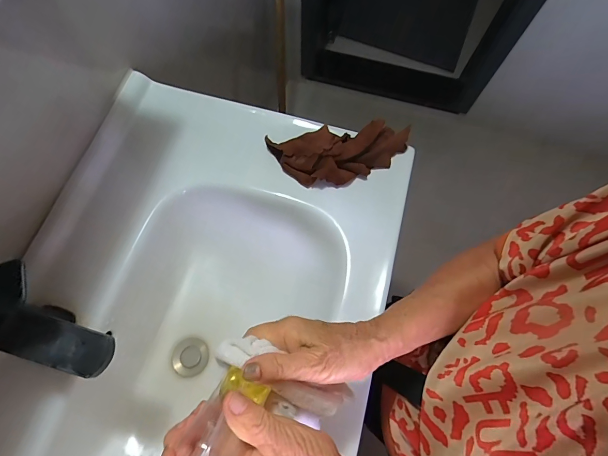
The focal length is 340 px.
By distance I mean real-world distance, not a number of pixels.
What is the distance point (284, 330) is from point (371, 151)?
0.307 meters

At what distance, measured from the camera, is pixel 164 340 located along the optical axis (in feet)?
1.777

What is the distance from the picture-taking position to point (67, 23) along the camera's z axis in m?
0.550

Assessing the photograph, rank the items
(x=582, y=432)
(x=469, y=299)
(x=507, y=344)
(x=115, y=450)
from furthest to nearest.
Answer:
(x=115, y=450), (x=469, y=299), (x=507, y=344), (x=582, y=432)

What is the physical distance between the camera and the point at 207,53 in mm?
1189

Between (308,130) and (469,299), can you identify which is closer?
(469,299)

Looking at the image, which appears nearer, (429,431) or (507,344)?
(507,344)

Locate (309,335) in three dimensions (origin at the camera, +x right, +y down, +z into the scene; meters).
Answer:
(0.005, 0.088, 0.277)

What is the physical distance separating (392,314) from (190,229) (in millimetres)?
350

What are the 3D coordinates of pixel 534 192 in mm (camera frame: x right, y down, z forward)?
(1066, -166, 1558)

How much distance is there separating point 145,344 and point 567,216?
0.562 metres

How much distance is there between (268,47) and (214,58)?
242 mm

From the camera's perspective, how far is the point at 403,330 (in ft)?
0.949

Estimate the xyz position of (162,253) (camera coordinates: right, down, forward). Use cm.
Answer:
(-22.5, 4.0, 53.3)

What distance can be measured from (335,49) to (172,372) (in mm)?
1409

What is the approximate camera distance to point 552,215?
0.999 feet

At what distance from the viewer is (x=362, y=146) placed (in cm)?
48.4

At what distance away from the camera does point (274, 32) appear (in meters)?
1.014

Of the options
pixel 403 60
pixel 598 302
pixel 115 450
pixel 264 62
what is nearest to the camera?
pixel 598 302

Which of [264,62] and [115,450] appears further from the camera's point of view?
[264,62]

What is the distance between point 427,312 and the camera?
1.006 ft

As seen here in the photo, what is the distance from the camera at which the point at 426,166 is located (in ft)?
4.893

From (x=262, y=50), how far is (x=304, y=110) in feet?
1.427
